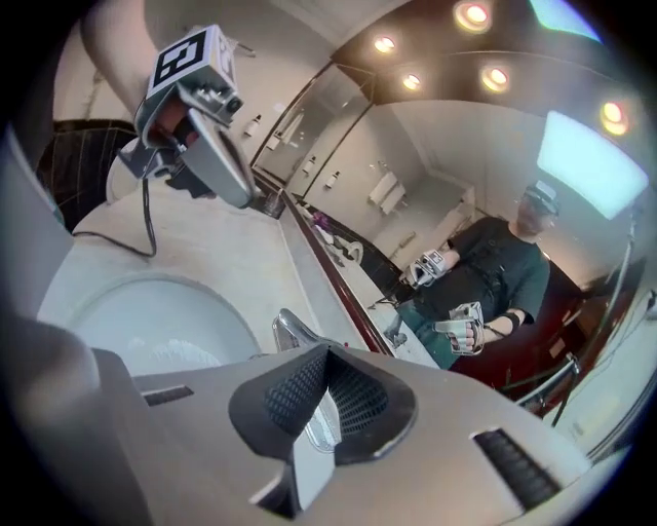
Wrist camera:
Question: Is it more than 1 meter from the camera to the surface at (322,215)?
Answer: Yes

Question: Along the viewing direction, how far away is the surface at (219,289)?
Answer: 0.28 meters

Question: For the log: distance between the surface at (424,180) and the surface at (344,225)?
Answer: 1.21 meters

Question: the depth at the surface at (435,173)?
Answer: 1.55 meters

